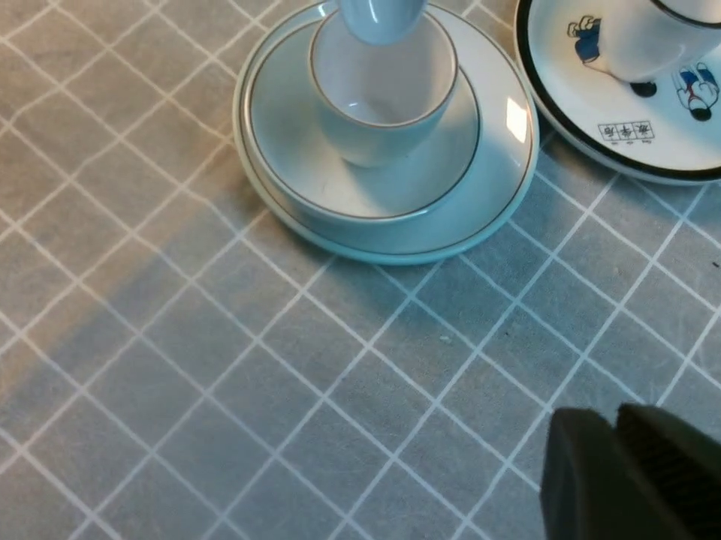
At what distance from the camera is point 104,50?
1.393 ft

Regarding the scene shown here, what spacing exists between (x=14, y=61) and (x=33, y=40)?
18 mm

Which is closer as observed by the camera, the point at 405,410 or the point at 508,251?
the point at 405,410

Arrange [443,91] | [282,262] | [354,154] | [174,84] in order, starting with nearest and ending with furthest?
[443,91] → [354,154] → [282,262] → [174,84]

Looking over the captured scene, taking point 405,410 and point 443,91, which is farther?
point 405,410

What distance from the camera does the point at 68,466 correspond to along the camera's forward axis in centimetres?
34.0

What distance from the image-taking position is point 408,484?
35.8 cm

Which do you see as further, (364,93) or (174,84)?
(174,84)

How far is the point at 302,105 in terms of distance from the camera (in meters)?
0.38

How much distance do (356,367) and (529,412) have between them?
0.327ft

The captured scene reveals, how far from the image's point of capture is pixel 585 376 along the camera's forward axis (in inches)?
15.37

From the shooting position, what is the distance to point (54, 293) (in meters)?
0.37

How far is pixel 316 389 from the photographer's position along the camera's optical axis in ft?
1.21

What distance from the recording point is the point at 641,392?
391mm

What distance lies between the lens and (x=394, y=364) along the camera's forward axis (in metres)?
0.38

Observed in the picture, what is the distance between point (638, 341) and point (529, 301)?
0.07 meters

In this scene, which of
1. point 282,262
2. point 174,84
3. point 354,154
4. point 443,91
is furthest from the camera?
point 174,84

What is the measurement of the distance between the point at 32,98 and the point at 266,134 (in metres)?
0.15

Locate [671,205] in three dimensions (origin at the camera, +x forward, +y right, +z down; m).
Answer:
(0.437, 0.198, -0.041)

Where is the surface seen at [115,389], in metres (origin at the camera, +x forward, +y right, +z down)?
(0.356, -0.128, 0.063)

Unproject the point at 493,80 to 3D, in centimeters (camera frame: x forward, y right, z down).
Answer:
(43.2, 8.3, -11.9)

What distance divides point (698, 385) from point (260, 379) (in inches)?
9.96

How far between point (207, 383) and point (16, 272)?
0.12m
